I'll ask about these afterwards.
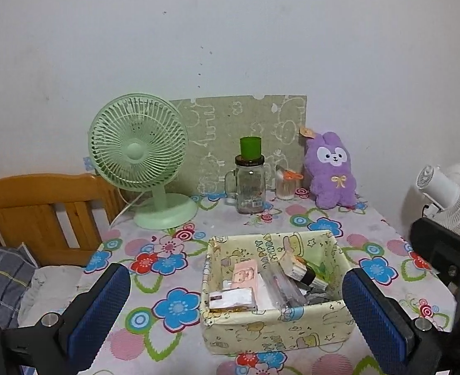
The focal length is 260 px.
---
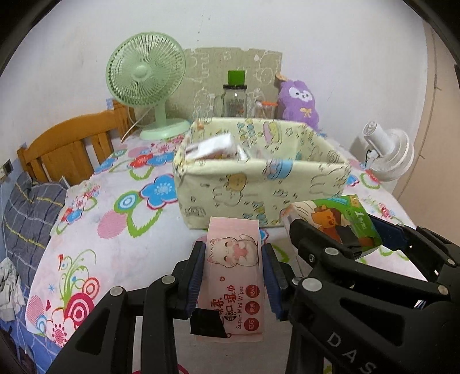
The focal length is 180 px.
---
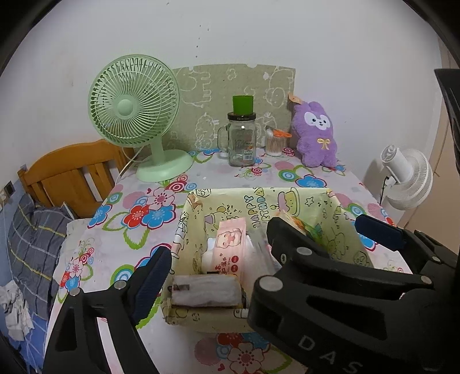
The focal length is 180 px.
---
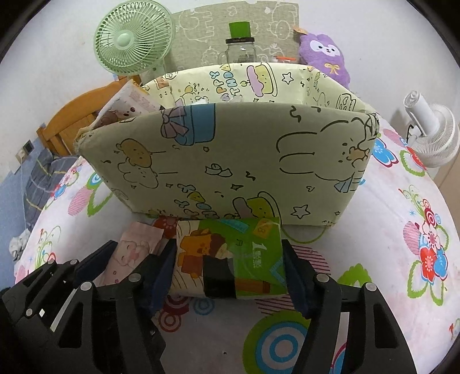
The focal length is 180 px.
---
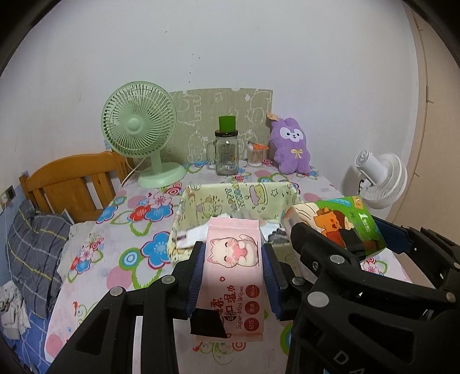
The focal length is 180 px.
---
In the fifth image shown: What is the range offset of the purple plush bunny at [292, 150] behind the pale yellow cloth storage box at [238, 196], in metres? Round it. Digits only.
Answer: 0.23
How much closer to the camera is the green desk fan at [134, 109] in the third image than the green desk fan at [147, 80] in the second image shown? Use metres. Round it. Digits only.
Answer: 0.04
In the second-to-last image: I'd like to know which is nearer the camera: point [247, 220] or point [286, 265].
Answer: point [286, 265]
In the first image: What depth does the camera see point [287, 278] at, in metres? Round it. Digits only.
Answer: 0.35
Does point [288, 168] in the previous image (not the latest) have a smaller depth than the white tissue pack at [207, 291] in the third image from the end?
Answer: yes
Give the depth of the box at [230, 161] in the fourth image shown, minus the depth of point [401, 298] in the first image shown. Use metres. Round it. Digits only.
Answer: -0.25
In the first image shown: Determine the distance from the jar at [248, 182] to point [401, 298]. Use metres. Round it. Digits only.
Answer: 0.43
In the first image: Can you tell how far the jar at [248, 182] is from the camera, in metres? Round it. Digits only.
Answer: 0.62
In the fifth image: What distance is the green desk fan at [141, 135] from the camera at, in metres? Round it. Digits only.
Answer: 0.39
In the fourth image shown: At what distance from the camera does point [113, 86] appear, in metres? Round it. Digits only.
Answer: 0.47
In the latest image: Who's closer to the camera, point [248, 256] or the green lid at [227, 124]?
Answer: point [248, 256]
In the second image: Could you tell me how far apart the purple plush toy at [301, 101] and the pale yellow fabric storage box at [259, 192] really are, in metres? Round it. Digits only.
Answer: 0.49
